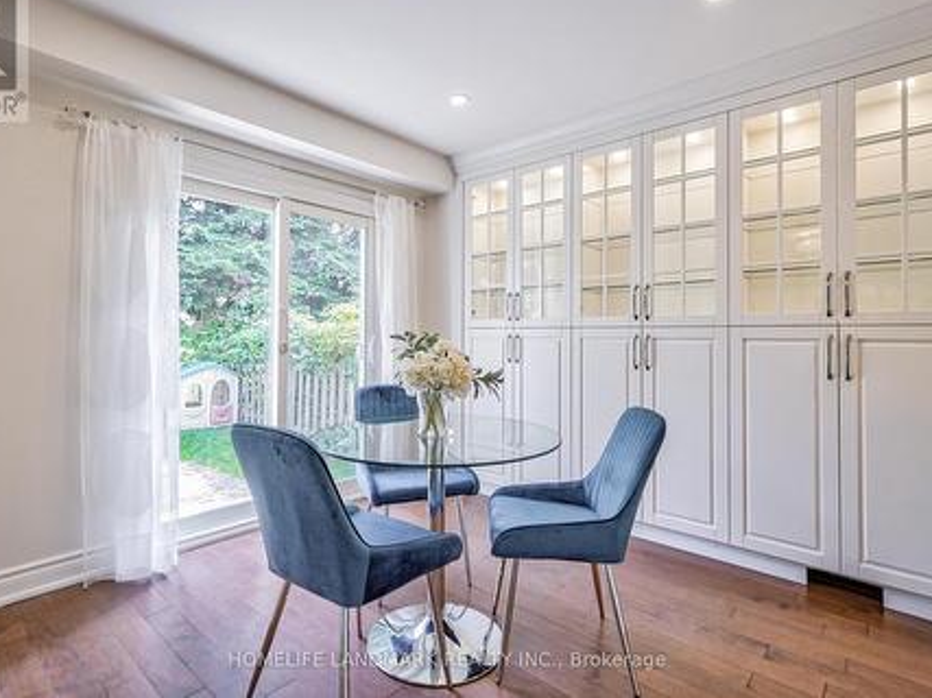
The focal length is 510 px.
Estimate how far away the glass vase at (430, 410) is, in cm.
209.2
